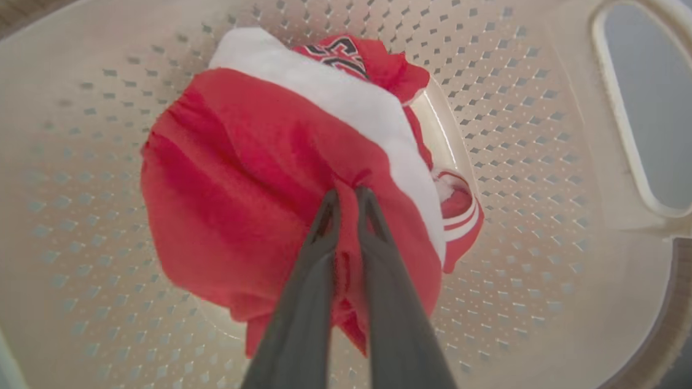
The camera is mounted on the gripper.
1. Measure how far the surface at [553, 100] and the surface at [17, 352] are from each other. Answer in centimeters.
29
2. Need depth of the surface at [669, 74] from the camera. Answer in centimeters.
27
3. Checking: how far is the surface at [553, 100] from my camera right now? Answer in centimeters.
17
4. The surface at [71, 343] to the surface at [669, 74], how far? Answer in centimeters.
50
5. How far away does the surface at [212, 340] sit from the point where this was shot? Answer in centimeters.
22
